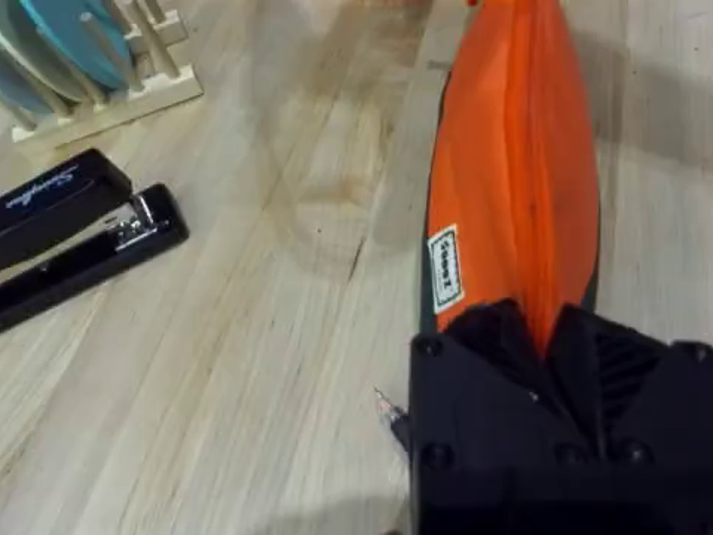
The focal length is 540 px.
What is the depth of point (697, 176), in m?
0.303
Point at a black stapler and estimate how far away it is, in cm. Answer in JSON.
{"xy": [77, 198], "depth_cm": 27.0}
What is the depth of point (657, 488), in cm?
9.9
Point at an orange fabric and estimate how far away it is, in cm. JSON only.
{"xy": [513, 193], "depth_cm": 19.9}
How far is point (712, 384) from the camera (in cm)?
13.6
